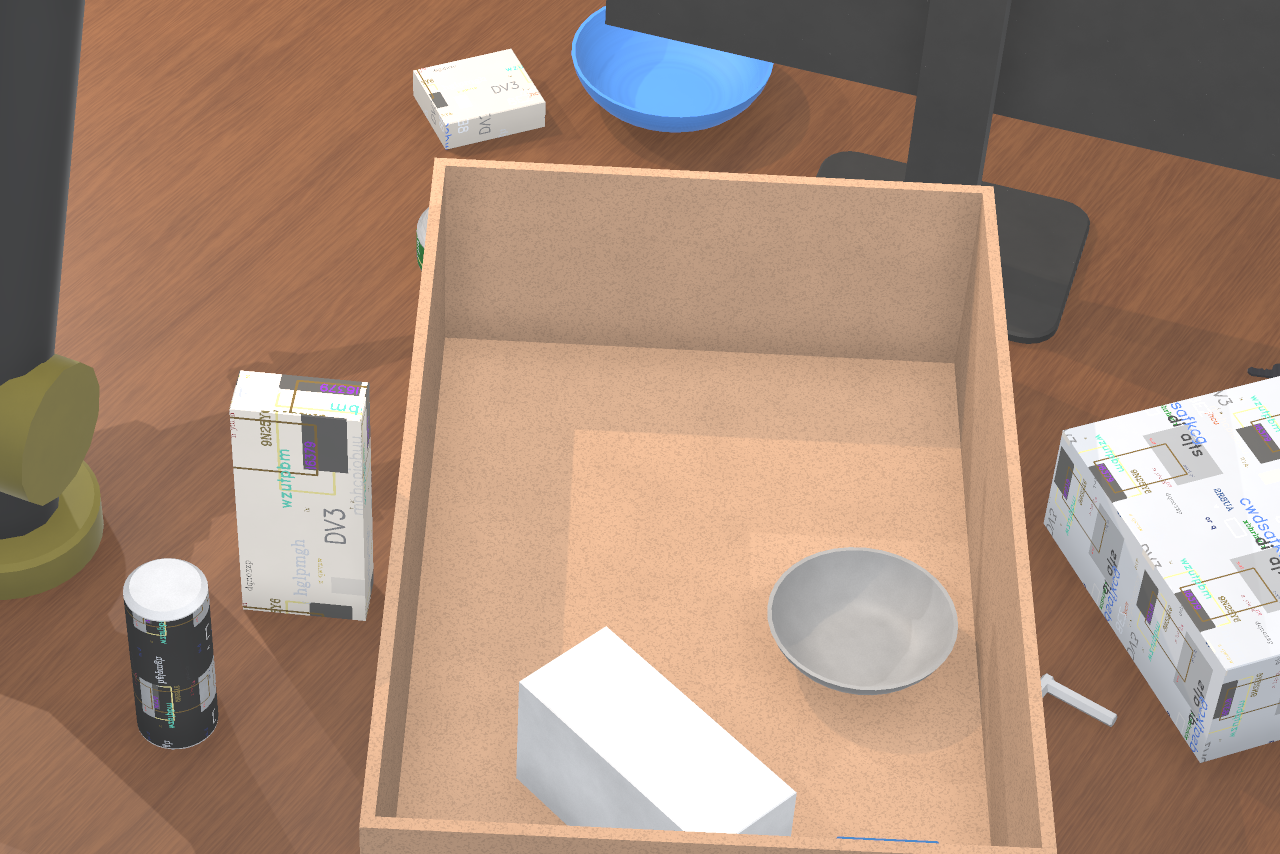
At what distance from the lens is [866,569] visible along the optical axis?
206.8 cm

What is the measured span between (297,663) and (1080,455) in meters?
0.553

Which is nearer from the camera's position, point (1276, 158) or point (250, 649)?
point (250, 649)

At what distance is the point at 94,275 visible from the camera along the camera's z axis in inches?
89.81

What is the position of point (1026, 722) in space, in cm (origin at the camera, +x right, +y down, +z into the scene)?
(23.3, 17.8, 180.4)

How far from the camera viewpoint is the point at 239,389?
1.924 m

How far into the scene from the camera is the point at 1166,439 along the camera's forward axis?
2072mm

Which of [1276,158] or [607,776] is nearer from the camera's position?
[607,776]

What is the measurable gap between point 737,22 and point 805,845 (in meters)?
0.768

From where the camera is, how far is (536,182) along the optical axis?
7.014 feet

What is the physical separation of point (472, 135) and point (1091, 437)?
610 mm

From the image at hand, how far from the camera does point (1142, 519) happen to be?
6.614 feet

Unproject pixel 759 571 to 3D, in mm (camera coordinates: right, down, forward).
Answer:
(83, 101, 2091)

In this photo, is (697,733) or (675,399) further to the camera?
(675,399)

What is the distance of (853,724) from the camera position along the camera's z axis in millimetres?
1996

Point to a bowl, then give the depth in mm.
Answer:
(663, 78), 2481 mm

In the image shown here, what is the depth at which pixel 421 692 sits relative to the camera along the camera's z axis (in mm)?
1998

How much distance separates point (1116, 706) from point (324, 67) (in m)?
0.885

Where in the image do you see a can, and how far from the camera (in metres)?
(171, 652), 1.886 metres
